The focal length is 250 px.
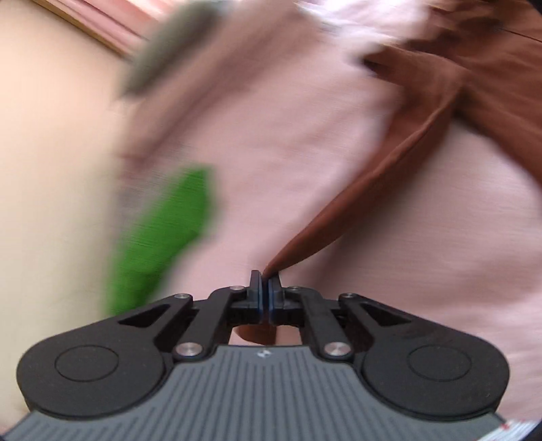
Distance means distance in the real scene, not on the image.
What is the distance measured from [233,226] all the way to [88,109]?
1273 mm

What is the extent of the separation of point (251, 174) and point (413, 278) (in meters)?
0.266

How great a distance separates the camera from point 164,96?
0.575 m

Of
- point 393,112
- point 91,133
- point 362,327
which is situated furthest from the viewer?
point 91,133

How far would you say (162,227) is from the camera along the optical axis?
0.401 m

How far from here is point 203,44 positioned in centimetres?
50.3

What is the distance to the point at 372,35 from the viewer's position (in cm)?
31.6

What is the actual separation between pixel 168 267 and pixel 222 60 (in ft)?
1.507

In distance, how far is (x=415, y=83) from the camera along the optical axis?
0.635 ft

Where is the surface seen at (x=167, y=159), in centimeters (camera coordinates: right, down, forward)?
(-25.6, -15.1, 62.7)

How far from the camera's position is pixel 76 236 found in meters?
0.592

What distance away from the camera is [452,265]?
0.392 feet

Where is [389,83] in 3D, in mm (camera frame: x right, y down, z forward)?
(147, -155, 239)

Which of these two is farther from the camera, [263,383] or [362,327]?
[362,327]

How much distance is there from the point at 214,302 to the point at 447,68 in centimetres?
26.7

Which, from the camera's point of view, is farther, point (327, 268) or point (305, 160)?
point (305, 160)

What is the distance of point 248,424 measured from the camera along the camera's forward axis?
0.037m

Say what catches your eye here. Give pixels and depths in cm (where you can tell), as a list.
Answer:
- brown garment (373,190)
- pale pink sheet (271,136): 36.3 cm
